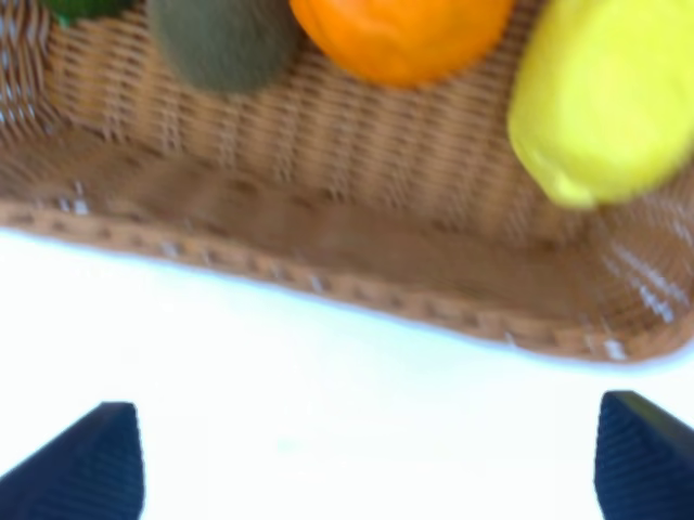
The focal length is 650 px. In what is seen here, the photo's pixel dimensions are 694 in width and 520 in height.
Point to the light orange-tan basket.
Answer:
[326, 284]

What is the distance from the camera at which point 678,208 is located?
0.779 ft

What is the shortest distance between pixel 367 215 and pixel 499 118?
6.6 centimetres

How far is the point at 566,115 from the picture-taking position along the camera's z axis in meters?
0.210

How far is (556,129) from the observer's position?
0.701ft

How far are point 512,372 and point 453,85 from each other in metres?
0.129

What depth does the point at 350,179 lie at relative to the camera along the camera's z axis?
10.71 inches

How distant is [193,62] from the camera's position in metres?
0.233

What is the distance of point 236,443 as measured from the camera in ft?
1.005

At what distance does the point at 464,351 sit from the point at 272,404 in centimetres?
9.2

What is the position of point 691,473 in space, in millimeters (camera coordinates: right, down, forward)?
(47, 29, 90)

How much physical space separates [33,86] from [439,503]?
9.90 inches

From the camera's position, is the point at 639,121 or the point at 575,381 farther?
the point at 575,381

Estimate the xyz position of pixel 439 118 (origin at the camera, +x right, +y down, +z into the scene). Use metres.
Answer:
(0.039, -0.059, 0.266)

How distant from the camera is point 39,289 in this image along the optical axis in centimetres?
29.9

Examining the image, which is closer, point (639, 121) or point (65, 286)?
point (639, 121)

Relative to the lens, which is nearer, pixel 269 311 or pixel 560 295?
pixel 560 295

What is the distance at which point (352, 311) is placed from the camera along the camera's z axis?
295 mm
